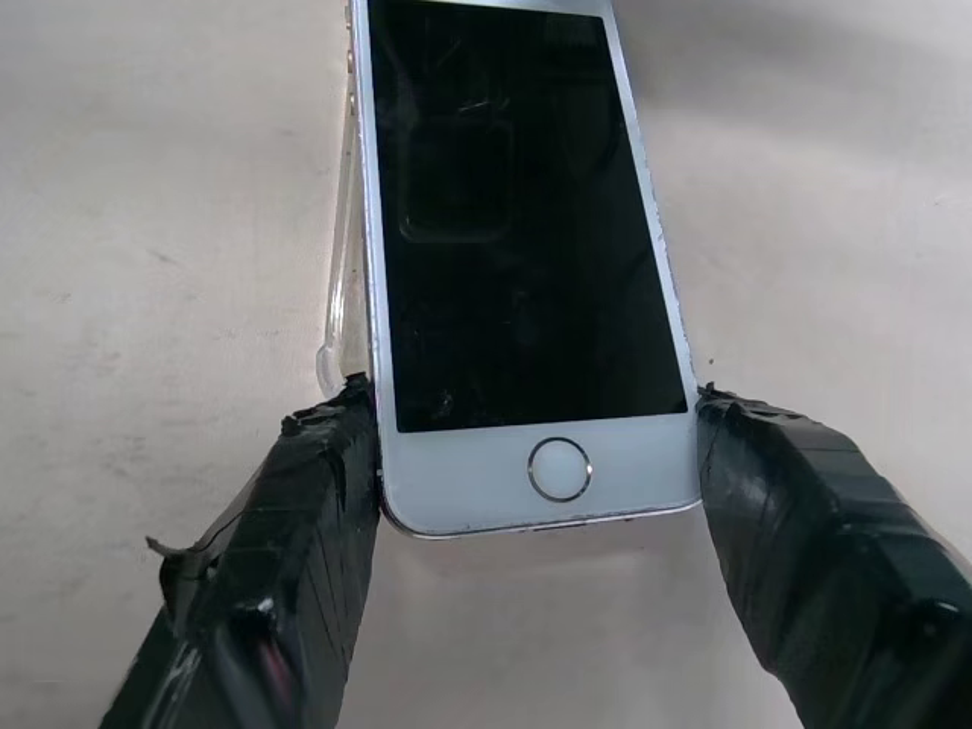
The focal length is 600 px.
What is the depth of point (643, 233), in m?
0.111
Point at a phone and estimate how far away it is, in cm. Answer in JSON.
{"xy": [535, 380], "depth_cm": 9.8}
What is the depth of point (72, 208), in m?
0.111
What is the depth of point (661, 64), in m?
0.145
